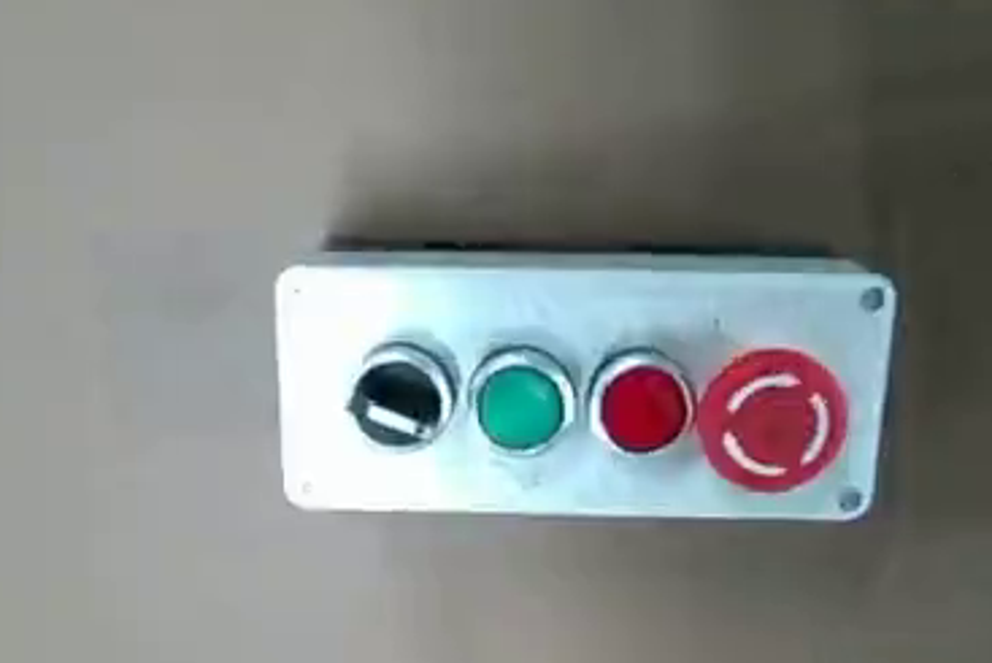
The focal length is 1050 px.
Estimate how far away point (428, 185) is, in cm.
34.5
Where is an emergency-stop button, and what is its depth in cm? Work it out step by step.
Pixel: (769, 418)
Opposite edges: (698, 420), (847, 420)
Size in pixels = 847 - 698 = 149 px
Actual size ≈ 3.9 cm
Depth = focal length · actual size / size in pixels = 1050 · 3.9 / 149 = 27.5 cm
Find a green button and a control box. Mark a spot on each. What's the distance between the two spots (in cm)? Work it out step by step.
Green button: pixel (523, 415), depth ≈ 28.5 cm
Control box: pixel (709, 388), depth ≈ 27.4 cm
Offset in the image plane ≈ 4.9 cm
Depth offset = 28.5 - 27.4 = 1.1 cm
Distance = √(offset in the image plane² + depth offset²) = √(4.9² + 1.1²) = 5.0 cm
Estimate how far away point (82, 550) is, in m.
0.386
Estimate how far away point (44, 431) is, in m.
0.373
